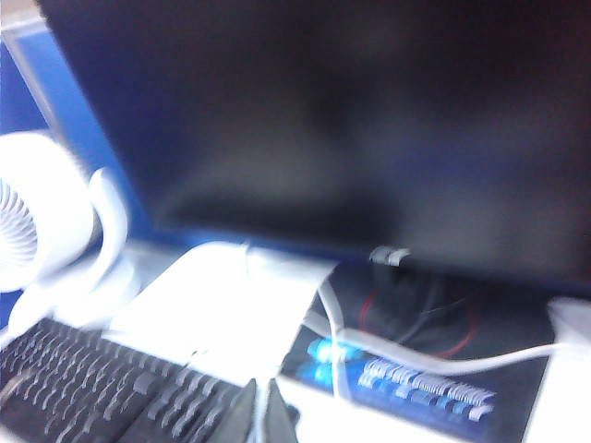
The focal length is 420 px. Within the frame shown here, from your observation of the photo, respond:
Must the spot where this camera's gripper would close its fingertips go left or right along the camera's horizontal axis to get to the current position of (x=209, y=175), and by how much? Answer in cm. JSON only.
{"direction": "left", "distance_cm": 8.5}

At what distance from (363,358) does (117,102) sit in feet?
1.204

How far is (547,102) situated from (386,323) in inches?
12.38

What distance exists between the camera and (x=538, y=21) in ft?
0.744

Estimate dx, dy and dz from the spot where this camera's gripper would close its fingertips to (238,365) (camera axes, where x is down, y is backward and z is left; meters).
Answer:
(0.136, -0.403, 0.065)

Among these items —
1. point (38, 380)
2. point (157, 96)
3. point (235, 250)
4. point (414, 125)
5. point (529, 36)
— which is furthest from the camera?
point (235, 250)

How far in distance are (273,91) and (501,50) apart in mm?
162

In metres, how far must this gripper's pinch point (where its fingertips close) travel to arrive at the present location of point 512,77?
0.237

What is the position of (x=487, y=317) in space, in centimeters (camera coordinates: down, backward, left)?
(10.8, -46.7, -20.6)

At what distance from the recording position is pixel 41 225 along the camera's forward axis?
0.567m

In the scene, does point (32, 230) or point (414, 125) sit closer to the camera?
point (414, 125)

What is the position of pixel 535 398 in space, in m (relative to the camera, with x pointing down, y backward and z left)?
(0.161, -0.380, -0.211)

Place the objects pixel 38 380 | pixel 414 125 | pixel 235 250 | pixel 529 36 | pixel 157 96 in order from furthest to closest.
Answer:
pixel 235 250 → pixel 38 380 → pixel 157 96 → pixel 414 125 → pixel 529 36

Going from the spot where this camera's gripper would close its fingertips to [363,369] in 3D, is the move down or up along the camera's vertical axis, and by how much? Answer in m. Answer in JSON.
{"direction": "down", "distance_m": 0.122}

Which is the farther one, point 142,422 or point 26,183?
point 26,183

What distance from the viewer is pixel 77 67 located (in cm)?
40.6

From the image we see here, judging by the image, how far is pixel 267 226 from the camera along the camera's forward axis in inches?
17.46

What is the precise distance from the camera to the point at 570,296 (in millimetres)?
476

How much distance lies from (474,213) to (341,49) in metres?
0.155

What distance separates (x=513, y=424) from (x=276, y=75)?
13.92 inches

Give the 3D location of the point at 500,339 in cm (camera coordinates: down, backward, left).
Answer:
(12.4, -44.1, -20.9)

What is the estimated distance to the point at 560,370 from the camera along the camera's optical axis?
1.320ft

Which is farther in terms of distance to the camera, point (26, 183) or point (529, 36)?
point (26, 183)

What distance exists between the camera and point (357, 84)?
0.294m

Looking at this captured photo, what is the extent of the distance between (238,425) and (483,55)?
0.248 m

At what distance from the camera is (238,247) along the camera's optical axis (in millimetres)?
729

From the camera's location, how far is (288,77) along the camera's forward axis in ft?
1.034
